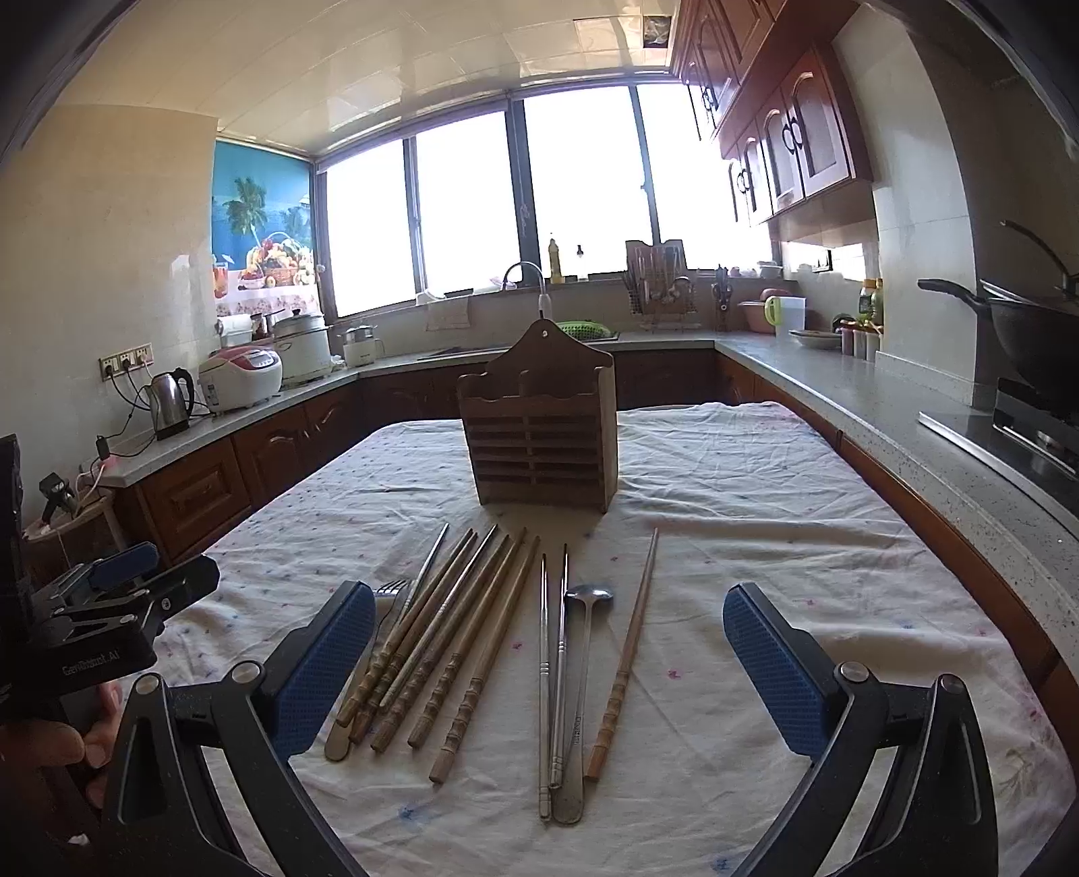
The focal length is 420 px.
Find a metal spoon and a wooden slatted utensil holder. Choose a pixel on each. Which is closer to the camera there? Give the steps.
Metal spoon: at (567, 805), depth ≈ 13.9 cm
Wooden slatted utensil holder: at (541, 428), depth ≈ 39.0 cm
Comparison: 13.9 < 39.0
Closer: metal spoon
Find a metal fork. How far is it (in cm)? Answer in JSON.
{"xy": [388, 591], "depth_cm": 30.7}
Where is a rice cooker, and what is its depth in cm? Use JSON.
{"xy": [237, 376], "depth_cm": 107.4}
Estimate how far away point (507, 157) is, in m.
1.820
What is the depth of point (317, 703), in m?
0.069
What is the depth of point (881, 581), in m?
0.232
